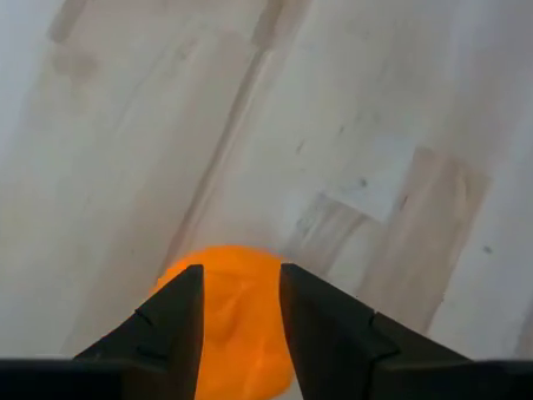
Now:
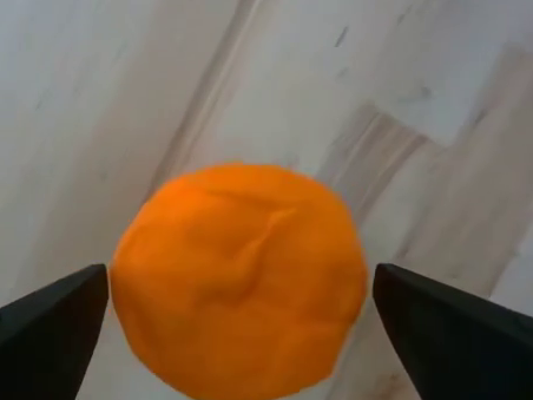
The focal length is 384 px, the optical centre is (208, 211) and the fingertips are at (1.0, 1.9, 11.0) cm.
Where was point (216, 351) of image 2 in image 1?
[210, 374]
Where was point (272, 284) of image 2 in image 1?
[245, 330]
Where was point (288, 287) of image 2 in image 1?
[255, 331]
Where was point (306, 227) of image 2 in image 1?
[263, 292]
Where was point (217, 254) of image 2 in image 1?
[209, 309]
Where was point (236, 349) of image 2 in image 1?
[223, 373]
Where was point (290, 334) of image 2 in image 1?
[259, 362]
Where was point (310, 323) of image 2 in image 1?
[271, 355]
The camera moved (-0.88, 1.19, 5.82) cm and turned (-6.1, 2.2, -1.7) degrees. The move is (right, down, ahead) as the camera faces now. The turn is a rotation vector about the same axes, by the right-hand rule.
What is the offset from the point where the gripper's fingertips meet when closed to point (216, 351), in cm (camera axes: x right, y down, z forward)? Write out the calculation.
In image 1: (210, 374)
Lens distortion: small
Corrected for the turn = (210, 374) rotated by (6.1, -2.2, 1.7) degrees = (191, 328)
Shift in x = 191 - 216 = -25 px
Pixels from centre = 191 - 208 = -17 px
Depth = (focal length * move right - pixels from centre * move ahead) / shift = (384 * (-0.88) - (-17) * 5.82) / (-25) = (-337.92 - (-98.94)) / (-25) = -238.98 / (-25) = 9.6 cm
Right of the camera = (x - centre x) * depth / focal length = (216 - 208) * 9.6 / 384 = 0.2 cm
Down from the camera = (y - centre y) * depth / focal length = (351 - 211) * 9.6 / 384 = 3.5 cm
From the fingertips = (right, down, depth) - fingertips = (0.2, 3.5, 9.6) - (1.0, 1.9, 11.0) = (-0.8, 1.6, -1.4) cm
Between the fingers? maybe
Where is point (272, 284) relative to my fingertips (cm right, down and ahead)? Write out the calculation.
In image 1: (245, 330)
Lens distortion: small
Corrected for the turn = (245, 330) rotated by (6.1, -2.2, 1.7) degrees = (227, 287)
Shift in x = 227 - 272 = -45 px
Pixels from centre = 227 - 208 = 19 px
Depth = (focal length * move right - pixels from centre * move ahead) / shift = (384 * (-0.88) - 19 * 5.82) / (-45) = (-337.92 - 110.58) / (-45) = -448.5 / (-45) = 10.0 cm
Right of the camera = (x - centre x) * depth / focal length = (272 - 208) * 10.0 / 384 = 1.7 cm
Down from the camera = (y - centre y) * depth / focal length = (284 - 211) * 10.0 / 384 = 1.9 cm
From the fingertips = (right, down, depth) - fingertips = (1.7, 1.9, 10.0) - (1.0, 1.9, 11.0) = (0.7, 0.0, -1.0) cm
Between the fingers? yes
